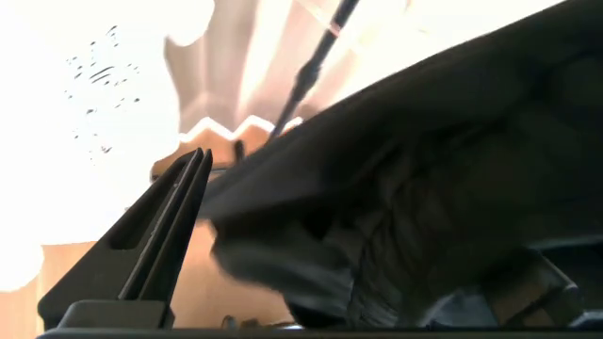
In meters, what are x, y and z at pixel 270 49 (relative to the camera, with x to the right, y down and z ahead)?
(-0.087, -0.338, 0.846)

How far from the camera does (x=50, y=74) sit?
12.83 inches

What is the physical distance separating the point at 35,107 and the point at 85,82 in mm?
97

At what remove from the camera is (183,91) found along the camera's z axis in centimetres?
88.7

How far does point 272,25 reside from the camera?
754 millimetres

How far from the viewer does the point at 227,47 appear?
79.5cm

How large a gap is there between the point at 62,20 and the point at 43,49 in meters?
0.037

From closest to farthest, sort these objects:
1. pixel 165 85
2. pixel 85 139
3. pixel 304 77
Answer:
1. pixel 85 139
2. pixel 304 77
3. pixel 165 85

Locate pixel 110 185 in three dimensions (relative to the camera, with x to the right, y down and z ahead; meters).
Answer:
(-0.328, 0.022, 0.521)

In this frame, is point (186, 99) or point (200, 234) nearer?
point (186, 99)

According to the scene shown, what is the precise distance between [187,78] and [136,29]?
43.0cm

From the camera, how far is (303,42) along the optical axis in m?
0.849

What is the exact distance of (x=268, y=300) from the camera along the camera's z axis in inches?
44.51

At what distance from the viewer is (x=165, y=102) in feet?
2.080

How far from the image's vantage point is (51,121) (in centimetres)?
33.6

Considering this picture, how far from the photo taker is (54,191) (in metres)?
0.380

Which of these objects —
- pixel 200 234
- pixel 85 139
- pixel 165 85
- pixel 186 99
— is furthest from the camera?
pixel 200 234

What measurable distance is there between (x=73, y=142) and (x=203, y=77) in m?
0.604

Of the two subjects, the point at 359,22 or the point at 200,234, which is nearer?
the point at 359,22

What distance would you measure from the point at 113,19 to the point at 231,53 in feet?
1.468

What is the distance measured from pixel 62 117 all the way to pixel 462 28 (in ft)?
3.200

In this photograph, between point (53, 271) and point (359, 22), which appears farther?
point (53, 271)

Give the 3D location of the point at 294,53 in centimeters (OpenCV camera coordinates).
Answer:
(-2.3, -34.4, 88.9)
